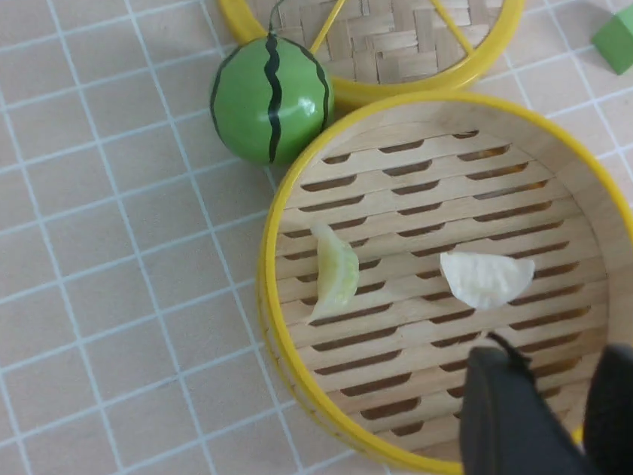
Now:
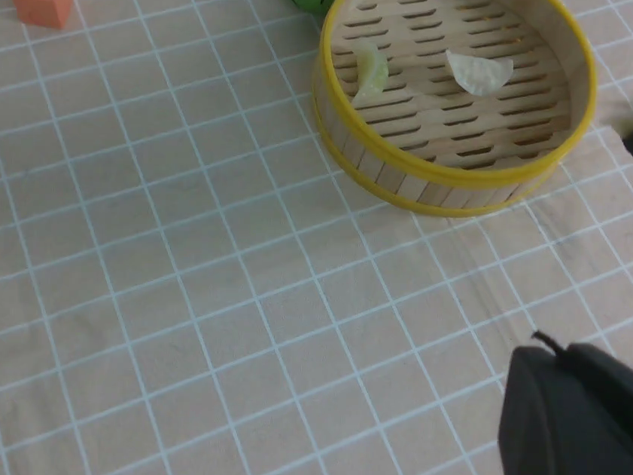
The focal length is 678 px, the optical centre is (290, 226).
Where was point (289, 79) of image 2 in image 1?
[226, 256]
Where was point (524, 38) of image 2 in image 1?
[552, 204]
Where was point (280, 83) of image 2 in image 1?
[214, 263]
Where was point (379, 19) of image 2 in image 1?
[352, 177]
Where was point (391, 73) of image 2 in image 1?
[365, 267]
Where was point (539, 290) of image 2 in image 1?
out of view
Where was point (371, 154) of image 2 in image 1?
[328, 420]
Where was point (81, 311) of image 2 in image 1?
out of view
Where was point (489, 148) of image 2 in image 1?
hidden
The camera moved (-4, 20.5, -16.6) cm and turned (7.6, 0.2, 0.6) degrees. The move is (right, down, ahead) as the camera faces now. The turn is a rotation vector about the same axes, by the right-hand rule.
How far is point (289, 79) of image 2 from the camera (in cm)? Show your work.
Match in image 1: (226, 256)
Lens distortion: small
Without the rotation = (226, 256) rotated by (-7.6, -0.2, -0.6) degrees = (223, 348)
Disparity in y = 348 - 79 = 269 px
Pixels from centre = 348 - 226 = 122 px
Depth = (focal length * move down - pixels from centre * move ahead) / disparity = (678 * 20.5 - 122 * (-16.6)) / 269 = (13899 - (-2025.2)) / 269 = 15924.2 / 269 = 59.2 cm
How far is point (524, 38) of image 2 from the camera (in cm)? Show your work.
Match in image 1: (552, 204)
Lens distortion: small
Without the rotation = (552, 204) rotated by (-7.6, -0.2, -0.6) degrees = (551, 291)
Disparity in y = 291 - 38 = 253 px
Pixels from centre = 291 - 226 = 65 px
Depth = (focal length * move down - pixels from centre * move ahead) / disparity = (678 * 20.5 - 65 * (-16.6)) / 253 = (13899 - (-1079)) / 253 = 14978 / 253 = 59.2 cm
